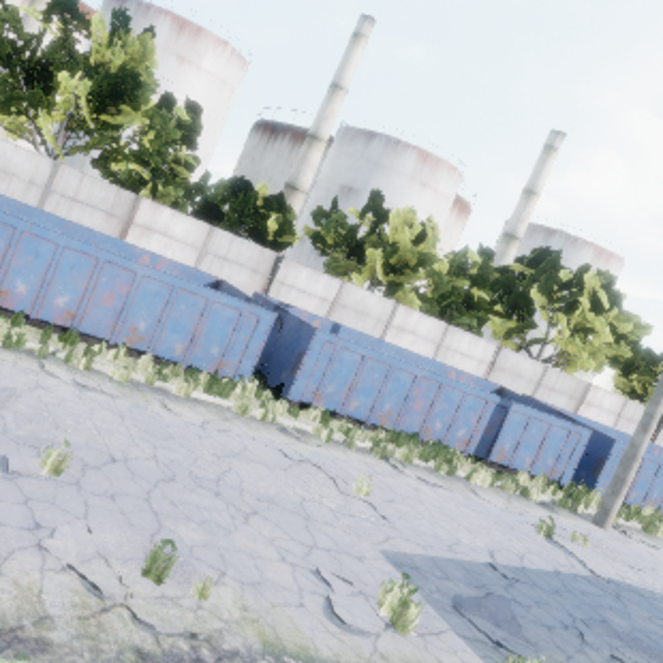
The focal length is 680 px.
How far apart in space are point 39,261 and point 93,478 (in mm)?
7349

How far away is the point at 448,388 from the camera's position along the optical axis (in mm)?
21663

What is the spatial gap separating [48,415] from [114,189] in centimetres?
1302

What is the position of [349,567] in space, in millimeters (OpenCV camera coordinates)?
(179, 3412, 10531)

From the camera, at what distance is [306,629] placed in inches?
325

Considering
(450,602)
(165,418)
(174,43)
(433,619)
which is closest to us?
(433,619)

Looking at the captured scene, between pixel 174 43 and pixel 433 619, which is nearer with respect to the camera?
pixel 433 619

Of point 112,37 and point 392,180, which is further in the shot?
point 392,180

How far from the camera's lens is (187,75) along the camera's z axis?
164ft

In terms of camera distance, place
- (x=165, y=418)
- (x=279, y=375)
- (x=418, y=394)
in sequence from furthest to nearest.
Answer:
(x=418, y=394), (x=279, y=375), (x=165, y=418)

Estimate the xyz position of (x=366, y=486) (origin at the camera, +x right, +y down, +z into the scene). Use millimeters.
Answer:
(626, 3200, 15061)

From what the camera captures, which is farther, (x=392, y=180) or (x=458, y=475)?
(x=392, y=180)

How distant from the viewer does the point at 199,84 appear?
5094 cm

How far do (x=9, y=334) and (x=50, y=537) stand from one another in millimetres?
6637

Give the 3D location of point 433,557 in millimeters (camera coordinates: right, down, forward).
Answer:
(1653, 3856, 12693)

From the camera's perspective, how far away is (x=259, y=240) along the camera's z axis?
28.6 meters

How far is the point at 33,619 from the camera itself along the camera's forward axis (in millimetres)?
6075

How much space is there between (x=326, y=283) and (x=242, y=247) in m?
3.73

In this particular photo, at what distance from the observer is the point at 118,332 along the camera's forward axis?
16098mm

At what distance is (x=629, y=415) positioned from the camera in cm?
3747

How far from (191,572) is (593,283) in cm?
3323

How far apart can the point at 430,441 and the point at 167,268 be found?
9.34 metres

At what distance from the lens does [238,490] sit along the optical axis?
37.4 feet
